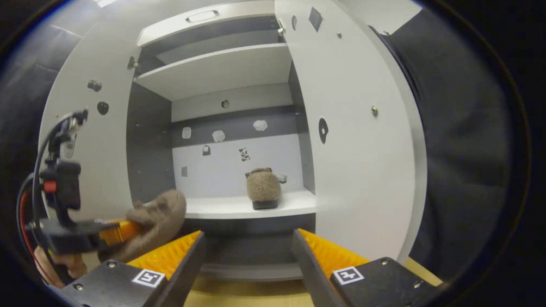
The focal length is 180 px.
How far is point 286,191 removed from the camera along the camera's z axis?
54.4cm

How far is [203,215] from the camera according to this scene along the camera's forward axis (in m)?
0.323

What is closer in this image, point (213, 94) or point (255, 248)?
point (255, 248)

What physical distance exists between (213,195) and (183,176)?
15.1 cm

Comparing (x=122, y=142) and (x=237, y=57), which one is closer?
(x=122, y=142)

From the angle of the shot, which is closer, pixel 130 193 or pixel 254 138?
pixel 130 193

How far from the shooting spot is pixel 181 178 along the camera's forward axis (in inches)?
23.87

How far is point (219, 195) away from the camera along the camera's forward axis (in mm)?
601

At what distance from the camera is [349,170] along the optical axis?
18.3 cm

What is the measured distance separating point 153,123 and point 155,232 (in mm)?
483

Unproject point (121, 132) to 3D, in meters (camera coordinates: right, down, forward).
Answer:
(-0.392, -0.072, 0.325)

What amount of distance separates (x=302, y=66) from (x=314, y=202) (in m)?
0.315

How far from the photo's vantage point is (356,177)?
167 mm

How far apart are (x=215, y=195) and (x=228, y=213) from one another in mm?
307

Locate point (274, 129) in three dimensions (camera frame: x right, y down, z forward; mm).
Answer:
(8, -100, 619)

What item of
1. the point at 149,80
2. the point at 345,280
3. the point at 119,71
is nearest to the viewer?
the point at 345,280

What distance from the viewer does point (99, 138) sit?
0.800ft

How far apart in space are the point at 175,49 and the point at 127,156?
479mm

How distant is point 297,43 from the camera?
0.920 feet

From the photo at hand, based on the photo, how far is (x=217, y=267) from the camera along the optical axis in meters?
0.341

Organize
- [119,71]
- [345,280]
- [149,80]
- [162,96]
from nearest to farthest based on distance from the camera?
[345,280] → [119,71] → [149,80] → [162,96]

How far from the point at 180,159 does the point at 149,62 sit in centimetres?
45.9

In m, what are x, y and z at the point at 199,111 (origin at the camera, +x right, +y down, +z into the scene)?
(-0.282, -0.191, 0.623)
